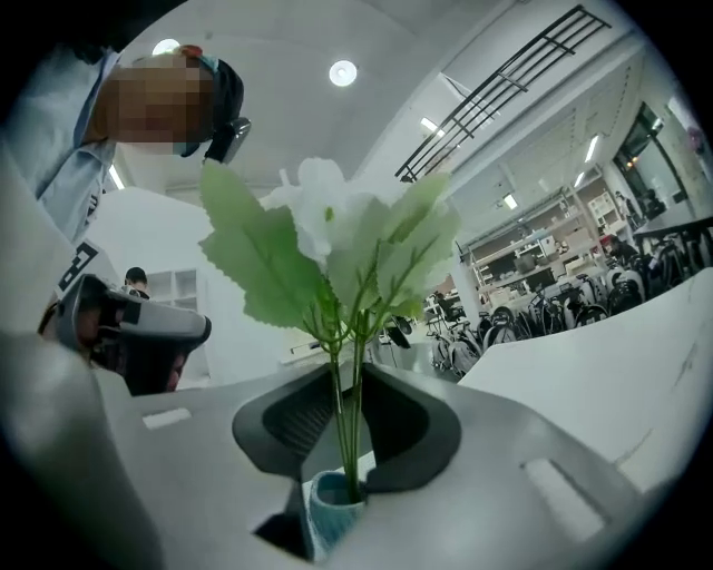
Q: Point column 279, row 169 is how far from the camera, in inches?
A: about 171.0 in
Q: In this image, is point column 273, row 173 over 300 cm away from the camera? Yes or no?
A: yes
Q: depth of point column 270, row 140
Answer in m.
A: about 3.388 m
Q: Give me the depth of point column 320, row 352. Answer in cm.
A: about 154.1 cm
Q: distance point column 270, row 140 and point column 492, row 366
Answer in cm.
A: about 557.3 cm
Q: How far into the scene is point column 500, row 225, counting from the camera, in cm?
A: about 209.7 cm
